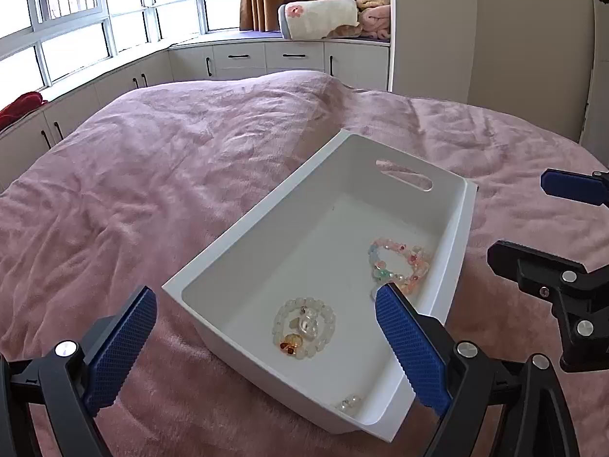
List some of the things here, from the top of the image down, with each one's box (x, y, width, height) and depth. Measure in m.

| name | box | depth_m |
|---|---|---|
| pink blanket | [359, 5, 32, 35] | 1.311 |
| white plastic tray | [164, 130, 313, 311] | 0.364 |
| clear crystal earring | [336, 394, 26, 22] | 0.212 |

